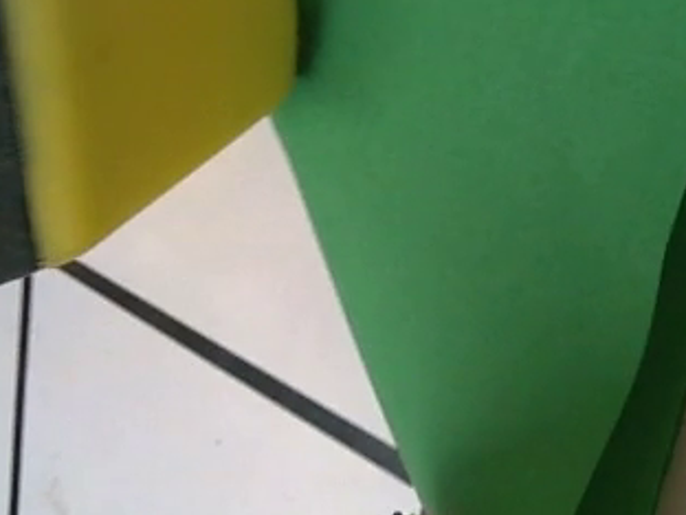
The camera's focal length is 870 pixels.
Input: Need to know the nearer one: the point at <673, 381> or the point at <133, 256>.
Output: the point at <673, 381>
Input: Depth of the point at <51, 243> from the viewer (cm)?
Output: 9.5cm
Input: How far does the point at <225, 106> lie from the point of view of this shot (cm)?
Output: 10.5cm
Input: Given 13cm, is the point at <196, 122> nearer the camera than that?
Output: yes
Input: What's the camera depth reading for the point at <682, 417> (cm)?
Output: 9.0cm
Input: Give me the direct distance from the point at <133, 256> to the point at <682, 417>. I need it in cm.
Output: 9.5cm
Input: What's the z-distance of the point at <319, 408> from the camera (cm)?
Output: 12.5cm
